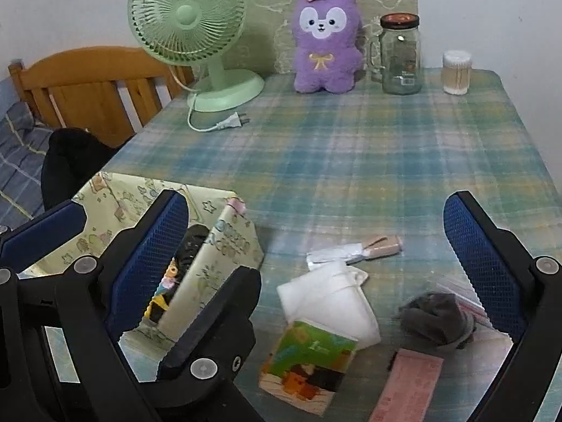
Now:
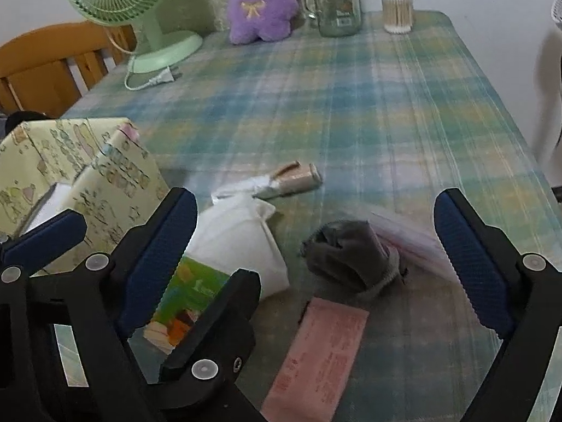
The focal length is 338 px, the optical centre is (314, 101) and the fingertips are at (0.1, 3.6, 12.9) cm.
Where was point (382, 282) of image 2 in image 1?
[460, 339]
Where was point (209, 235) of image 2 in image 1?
[312, 297]
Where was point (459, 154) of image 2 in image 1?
[513, 225]
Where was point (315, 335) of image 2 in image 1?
[404, 378]
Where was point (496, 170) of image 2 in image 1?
[543, 241]
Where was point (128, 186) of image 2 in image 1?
[235, 255]
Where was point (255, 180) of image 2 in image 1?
[348, 248]
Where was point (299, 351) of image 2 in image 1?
[391, 391]
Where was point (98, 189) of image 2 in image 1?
[215, 262]
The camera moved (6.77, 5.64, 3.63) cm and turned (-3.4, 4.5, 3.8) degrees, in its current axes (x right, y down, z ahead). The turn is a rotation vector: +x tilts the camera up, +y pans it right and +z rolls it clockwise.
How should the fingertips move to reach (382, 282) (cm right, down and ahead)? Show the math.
Match in image 1: (460, 339)
Lens distortion: too large to triangulate
Depth: about 17.6 cm
Right of the camera: about 4.0 cm
Down from the camera: about 10.6 cm
From the fingertips = (right, down, depth) - fingertips = (4.0, 10.6, 17.6) - (0.1, 3.6, 12.9) = (3.9, 7.0, 4.7) cm
Between the fingers? no
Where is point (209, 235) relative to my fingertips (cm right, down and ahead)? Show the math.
Match in image 1: (312, 297)
Lens distortion: too large to triangulate
Depth: about 23.6 cm
Right of the camera: about -8.1 cm
Down from the camera: about 10.2 cm
From the fingertips = (right, down, depth) - fingertips = (-8.1, 10.2, 23.6) - (0.1, 3.6, 12.9) = (-8.2, 6.6, 10.7) cm
Between the fingers? no
